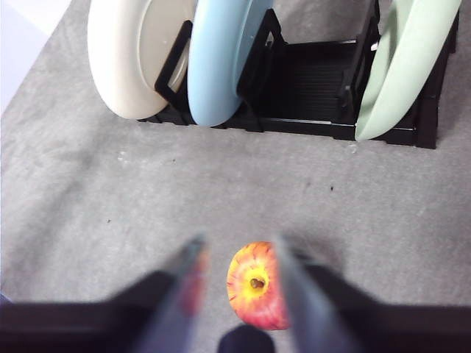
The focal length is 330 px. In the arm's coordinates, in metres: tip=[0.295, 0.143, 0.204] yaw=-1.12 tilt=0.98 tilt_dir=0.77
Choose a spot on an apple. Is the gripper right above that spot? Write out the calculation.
Apple: at (255, 285)
Where the gripper would land: (334, 312)
Gap right in the picture ≈ -0.047 m
Gap up in the picture ≈ 0.013 m
Picture right, in the arm's axes = (cos(yaw), sin(yaw)) = (cos(-1.12), sin(-1.12)) = (0.436, -0.900)
Picture up, in the arm's axes = (-sin(yaw), cos(yaw)) = (0.900, 0.436)
Move = gap right × picture right + gap up × picture up = -0.047 × (0.436, -0.900) + 0.013 × (0.900, 0.436) = (-0.009, 0.048) m
New position = tip + move = (0.295, 0.143) + (-0.009, 0.048) = (0.286, 0.191) m
Length of the move = √((-0.009)² + 0.048²) = 0.049 m
Lined up (within 0.02 m)? 0.049 ≥ 0.02, so no
